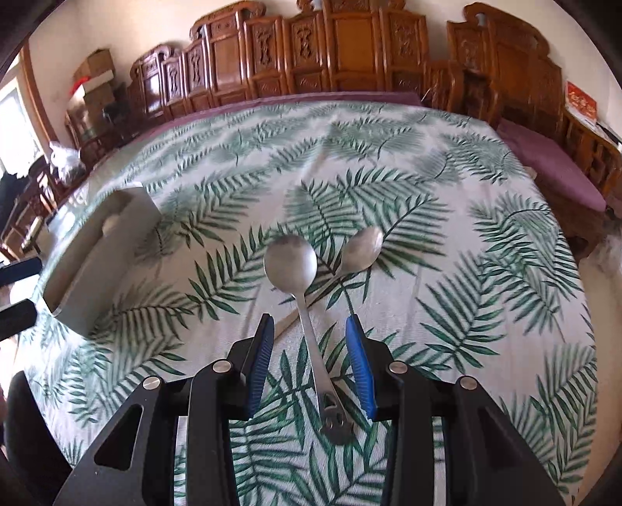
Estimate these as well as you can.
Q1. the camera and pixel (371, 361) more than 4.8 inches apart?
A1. nope

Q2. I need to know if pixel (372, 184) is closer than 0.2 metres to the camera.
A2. nope

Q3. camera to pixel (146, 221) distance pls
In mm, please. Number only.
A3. 257

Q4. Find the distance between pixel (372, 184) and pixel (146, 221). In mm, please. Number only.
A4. 286

